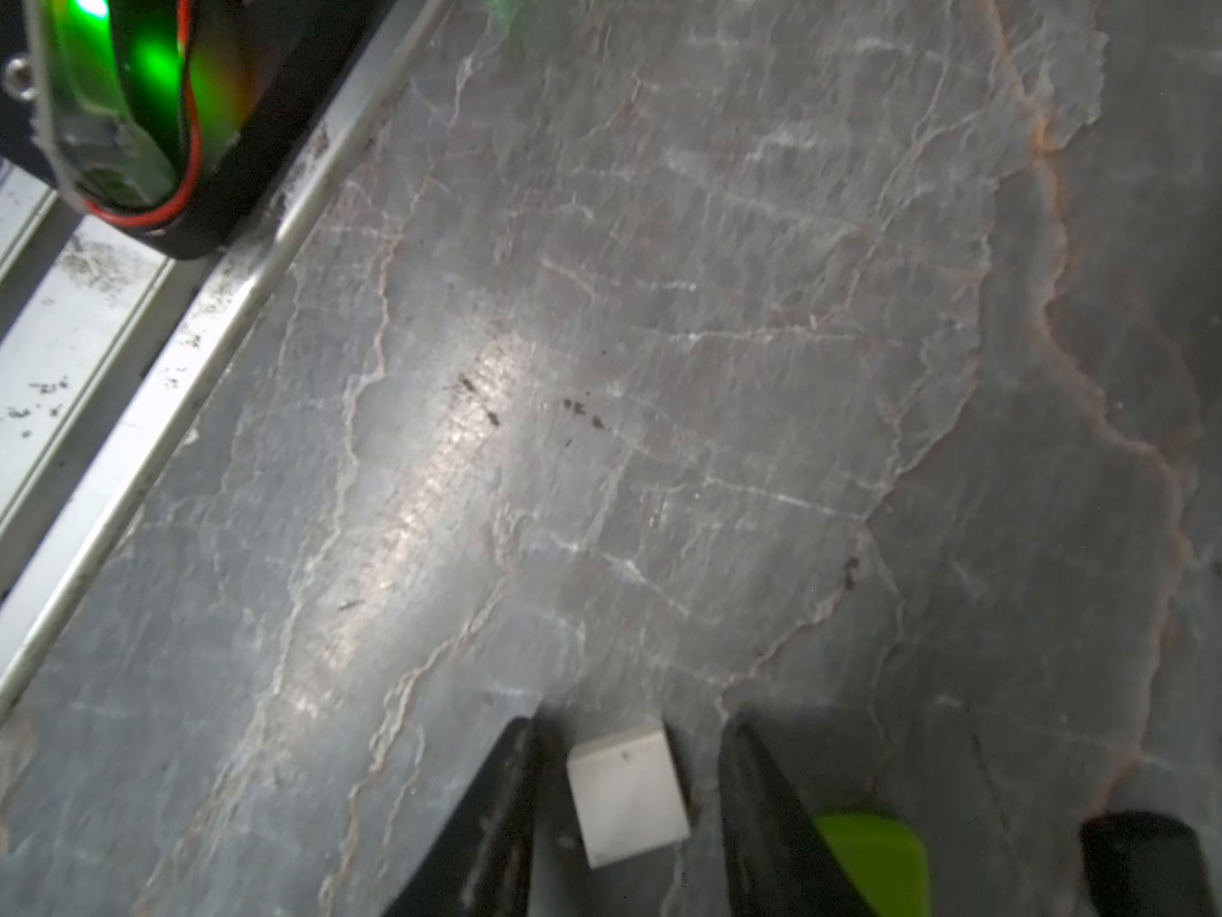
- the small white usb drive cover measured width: 1.9cm
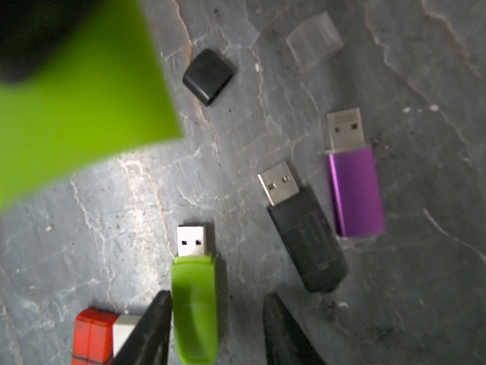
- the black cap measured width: 1.6cm
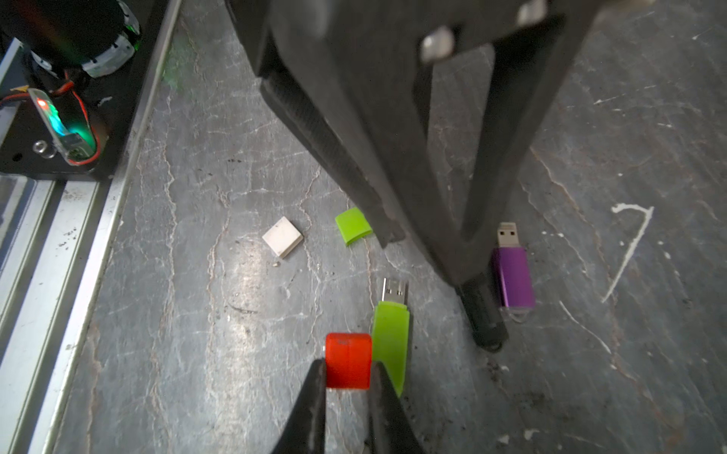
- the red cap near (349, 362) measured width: 1.7cm
